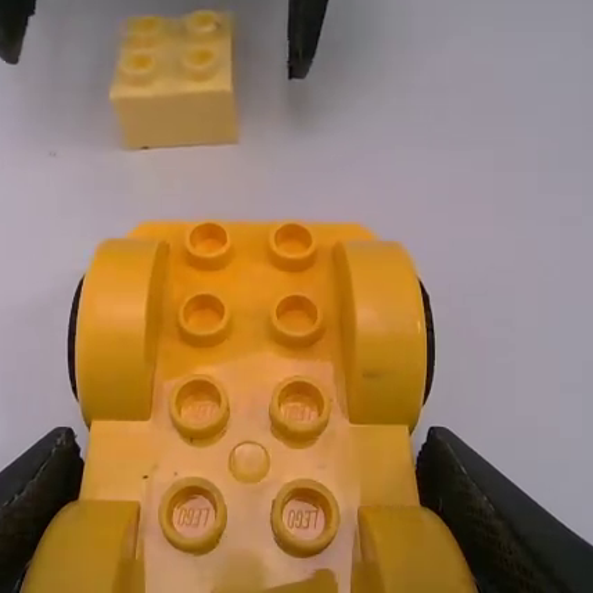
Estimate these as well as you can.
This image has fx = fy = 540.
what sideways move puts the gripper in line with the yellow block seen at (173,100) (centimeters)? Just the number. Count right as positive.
-1.8
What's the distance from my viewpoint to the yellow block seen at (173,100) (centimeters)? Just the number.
14.3
